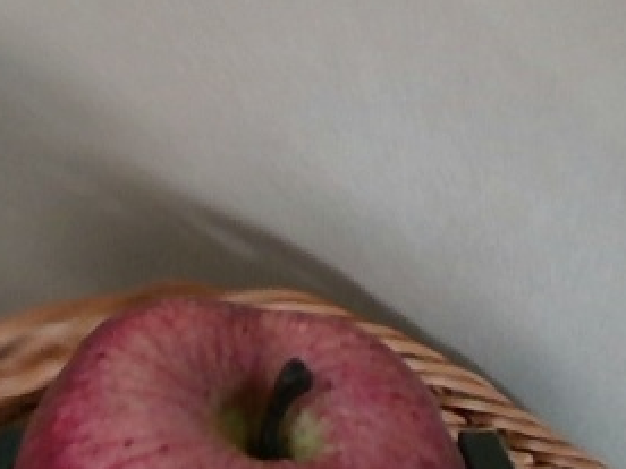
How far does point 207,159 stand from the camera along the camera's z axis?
0.874 ft

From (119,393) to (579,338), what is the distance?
223mm

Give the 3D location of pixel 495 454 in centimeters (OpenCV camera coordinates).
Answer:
(3.0, 3.6, 14.7)

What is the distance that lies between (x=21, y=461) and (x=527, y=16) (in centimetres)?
21.1

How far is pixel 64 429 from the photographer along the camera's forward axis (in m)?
0.130

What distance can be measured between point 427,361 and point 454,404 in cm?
1.6

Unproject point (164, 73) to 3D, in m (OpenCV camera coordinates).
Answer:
(-0.044, -0.048, 0.256)

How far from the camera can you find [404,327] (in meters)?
0.299

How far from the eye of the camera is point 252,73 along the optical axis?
10.32 inches

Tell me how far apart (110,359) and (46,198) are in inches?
5.16

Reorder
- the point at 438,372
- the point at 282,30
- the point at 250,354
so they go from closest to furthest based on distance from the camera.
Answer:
the point at 250,354
the point at 438,372
the point at 282,30

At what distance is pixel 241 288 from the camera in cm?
28.0

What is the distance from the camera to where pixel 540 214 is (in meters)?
0.300

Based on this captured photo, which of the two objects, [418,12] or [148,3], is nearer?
[148,3]

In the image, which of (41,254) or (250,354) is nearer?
(250,354)

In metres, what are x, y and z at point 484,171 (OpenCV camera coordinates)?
(0.056, -0.021, 0.290)

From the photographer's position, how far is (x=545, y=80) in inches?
11.27

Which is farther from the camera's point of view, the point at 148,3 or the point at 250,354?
the point at 148,3

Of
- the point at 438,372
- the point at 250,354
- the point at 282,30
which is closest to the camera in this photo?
the point at 250,354

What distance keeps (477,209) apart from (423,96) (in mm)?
44

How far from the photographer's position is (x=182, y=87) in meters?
0.258

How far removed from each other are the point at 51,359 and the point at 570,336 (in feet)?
0.626

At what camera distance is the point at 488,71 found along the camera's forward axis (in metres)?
0.280
